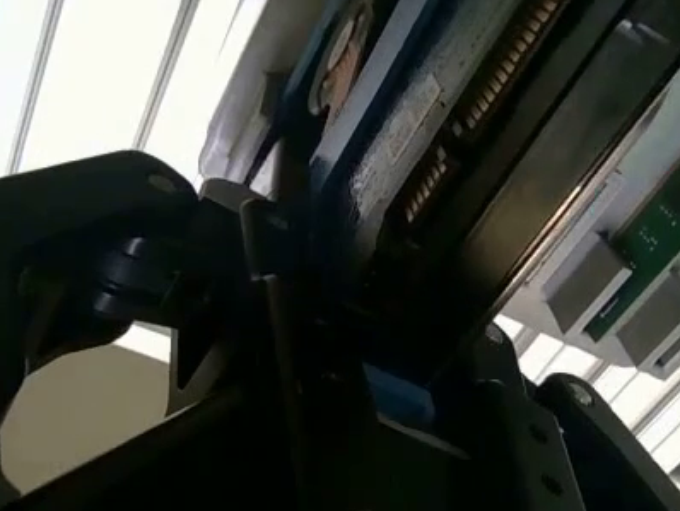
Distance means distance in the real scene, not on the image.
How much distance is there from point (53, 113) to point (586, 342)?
221 mm

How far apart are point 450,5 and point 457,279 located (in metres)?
0.044

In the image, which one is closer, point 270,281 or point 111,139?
point 270,281

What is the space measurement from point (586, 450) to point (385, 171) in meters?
0.054

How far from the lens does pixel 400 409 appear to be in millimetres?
106

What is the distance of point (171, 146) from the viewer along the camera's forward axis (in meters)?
0.243

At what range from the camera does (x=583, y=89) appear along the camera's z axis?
0.088 meters

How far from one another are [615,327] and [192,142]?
0.556 feet

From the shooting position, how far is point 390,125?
0.377 feet

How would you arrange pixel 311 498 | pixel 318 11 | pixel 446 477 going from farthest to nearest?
pixel 318 11 → pixel 446 477 → pixel 311 498

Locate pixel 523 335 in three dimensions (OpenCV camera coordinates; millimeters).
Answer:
(79, 35, 293)

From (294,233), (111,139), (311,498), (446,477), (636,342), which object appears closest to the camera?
(311,498)

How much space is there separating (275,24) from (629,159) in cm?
13.3

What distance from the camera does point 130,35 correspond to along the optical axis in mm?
222

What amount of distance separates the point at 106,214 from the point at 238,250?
0.070ft

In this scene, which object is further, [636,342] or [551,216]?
[636,342]

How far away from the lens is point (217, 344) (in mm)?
99

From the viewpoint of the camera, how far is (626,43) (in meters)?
0.085

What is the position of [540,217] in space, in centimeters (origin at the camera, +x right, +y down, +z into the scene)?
(2.8, -0.5, 9.4)

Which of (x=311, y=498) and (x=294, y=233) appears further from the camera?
(x=294, y=233)

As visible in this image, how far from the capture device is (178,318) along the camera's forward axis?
101mm

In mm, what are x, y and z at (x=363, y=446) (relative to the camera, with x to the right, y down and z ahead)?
(3, 21, 75)

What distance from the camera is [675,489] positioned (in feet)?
0.329
